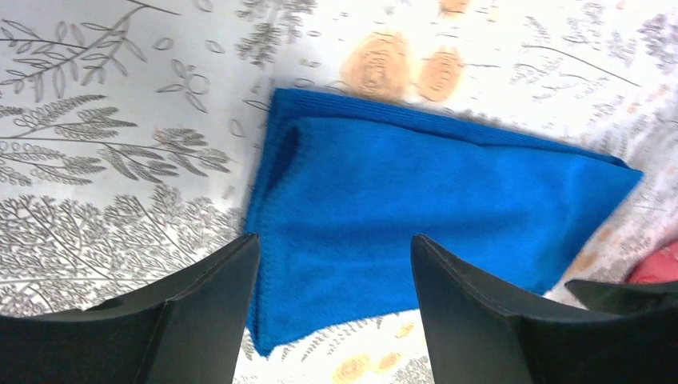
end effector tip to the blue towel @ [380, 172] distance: 6.1 centimeters.
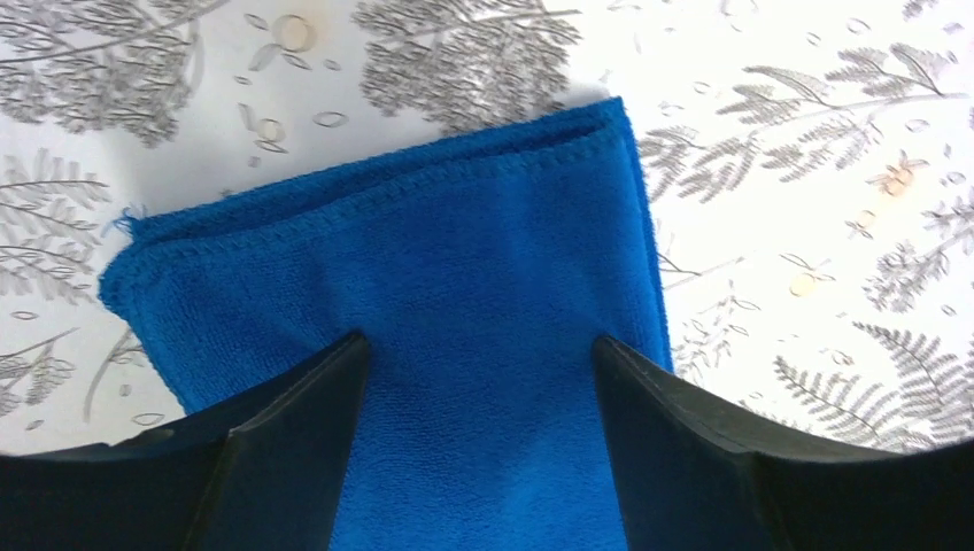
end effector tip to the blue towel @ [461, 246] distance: 3.0 centimeters.
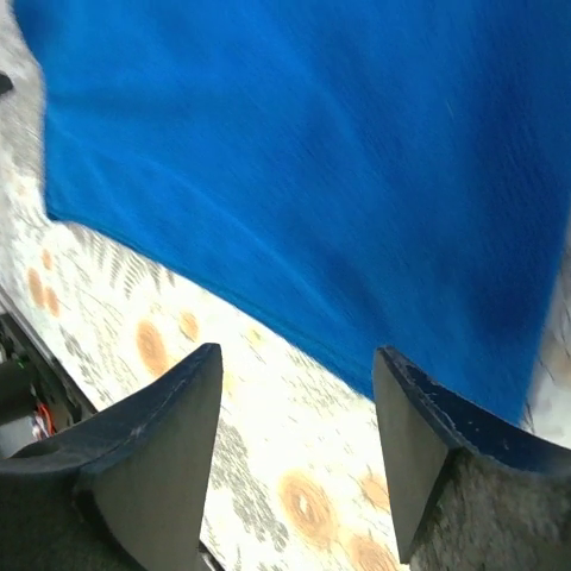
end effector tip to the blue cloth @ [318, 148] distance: 8.1 centimeters.
